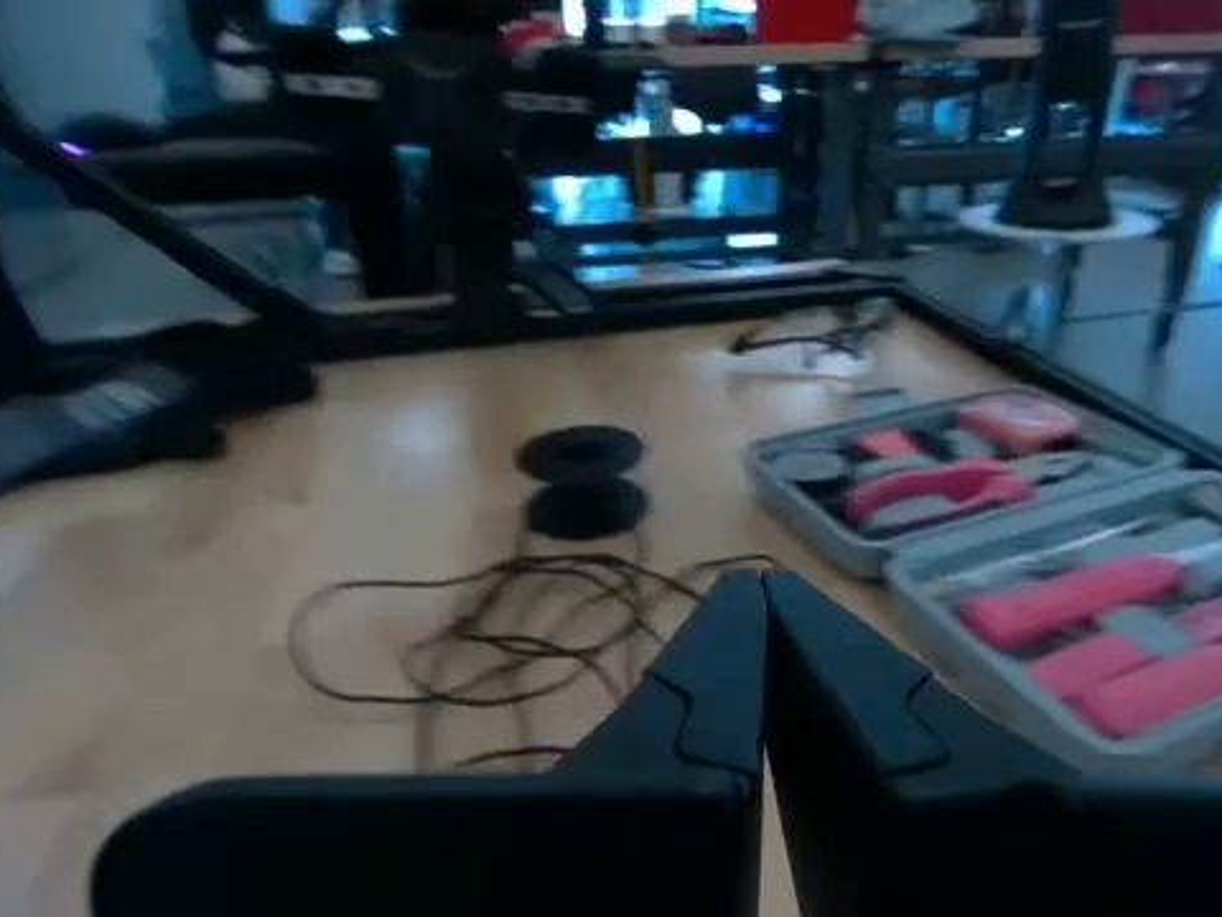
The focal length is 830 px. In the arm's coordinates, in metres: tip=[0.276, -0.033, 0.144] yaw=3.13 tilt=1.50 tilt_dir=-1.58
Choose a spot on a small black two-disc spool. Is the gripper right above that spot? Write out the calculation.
Small black two-disc spool: pixel (586, 508)
Where the gripper would land: below the image
Gap right in the image ~ -0.063 m
Gap up in the image ~ 0.300 m
Image right, in the arm's axes = (cos(yaw), sin(yaw)) = (cos(3.13), sin(3.13)) = (-1.000, 0.012)
Image up, in the arm's axes = (-sin(yaw), cos(yaw)) = (-0.012, -1.000)
Move = gap right * image right + gap up * image up = -0.063 * (-1.000, 0.012) + 0.300 * (-0.012, -1.000) = (0.059, -0.301) m
New position = tip + move = (0.276, -0.033) + (0.059, -0.301) = (0.335, -0.334) m
Length of the move = sqrt(0.059**2 + (-0.301)**2) = 0.307 m
Lined up (within 0.02 m)? 0.307 >= 0.02, so no
